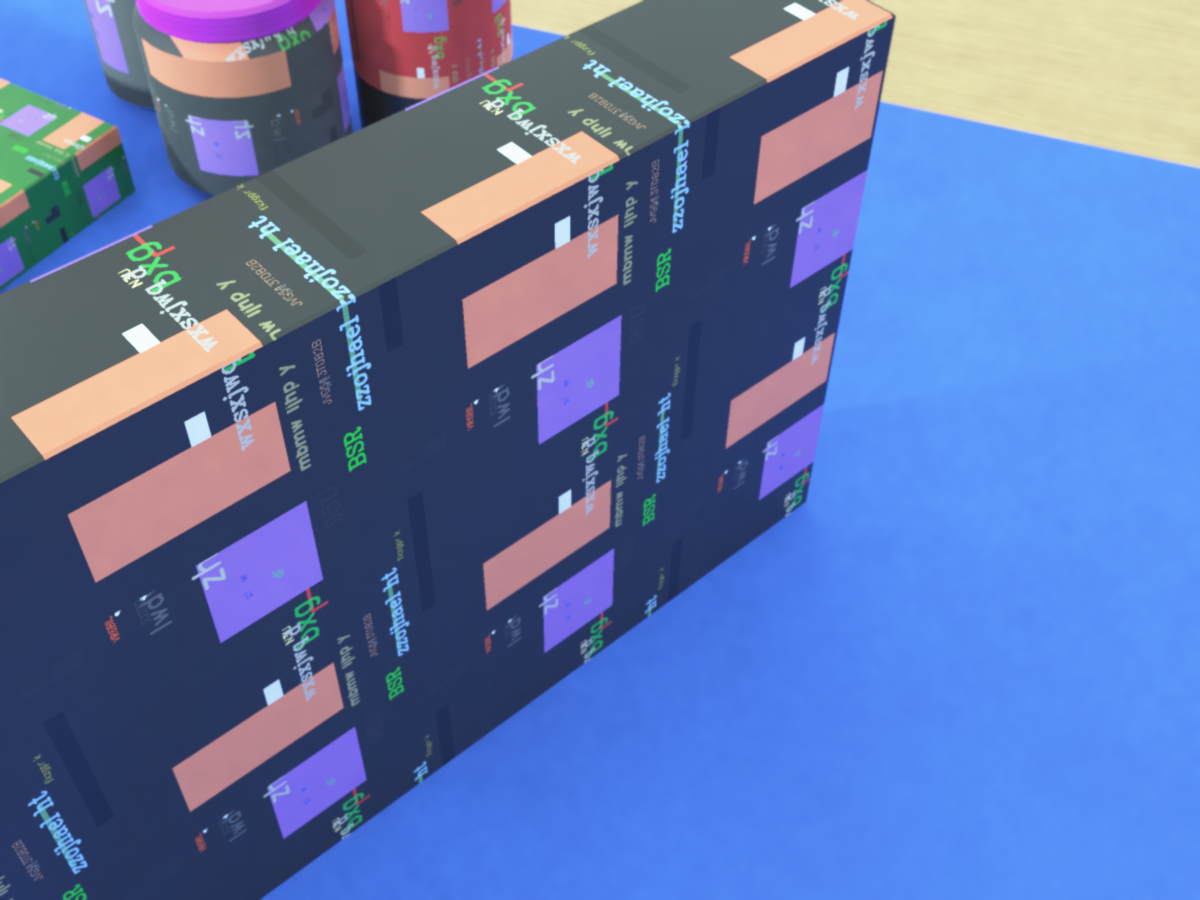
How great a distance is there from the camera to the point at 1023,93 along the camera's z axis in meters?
1.988

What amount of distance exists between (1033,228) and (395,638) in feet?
1.300

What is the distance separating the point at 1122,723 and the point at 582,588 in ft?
0.618

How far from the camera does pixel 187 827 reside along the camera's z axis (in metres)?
0.379

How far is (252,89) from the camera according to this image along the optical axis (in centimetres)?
61.0

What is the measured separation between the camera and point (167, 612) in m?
0.323

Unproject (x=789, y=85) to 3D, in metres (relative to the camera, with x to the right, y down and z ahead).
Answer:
(0.050, -0.096, 0.371)

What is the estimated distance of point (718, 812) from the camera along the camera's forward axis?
17.74 inches

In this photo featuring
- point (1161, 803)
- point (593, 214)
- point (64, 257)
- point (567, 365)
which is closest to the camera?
point (593, 214)

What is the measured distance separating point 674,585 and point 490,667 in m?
0.086

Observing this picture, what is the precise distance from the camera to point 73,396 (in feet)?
0.930

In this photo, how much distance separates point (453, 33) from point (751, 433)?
26.3 cm

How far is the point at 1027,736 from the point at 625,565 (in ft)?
0.479

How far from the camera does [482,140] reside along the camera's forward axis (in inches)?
13.54

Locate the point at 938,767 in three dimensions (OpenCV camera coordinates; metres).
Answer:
(0.111, 0.104, 0.462)

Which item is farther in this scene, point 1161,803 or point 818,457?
point 818,457

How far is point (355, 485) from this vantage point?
1.127 ft

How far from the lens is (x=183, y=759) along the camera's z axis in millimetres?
360

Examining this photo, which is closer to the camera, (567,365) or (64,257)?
(567,365)

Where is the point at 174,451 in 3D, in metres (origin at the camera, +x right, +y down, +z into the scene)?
(-0.089, 0.000, 0.295)

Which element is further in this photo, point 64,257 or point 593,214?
point 64,257

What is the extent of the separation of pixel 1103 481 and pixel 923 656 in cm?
11.6

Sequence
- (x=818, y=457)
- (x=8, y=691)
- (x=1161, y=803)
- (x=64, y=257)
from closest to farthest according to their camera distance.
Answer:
1. (x=8, y=691)
2. (x=1161, y=803)
3. (x=818, y=457)
4. (x=64, y=257)
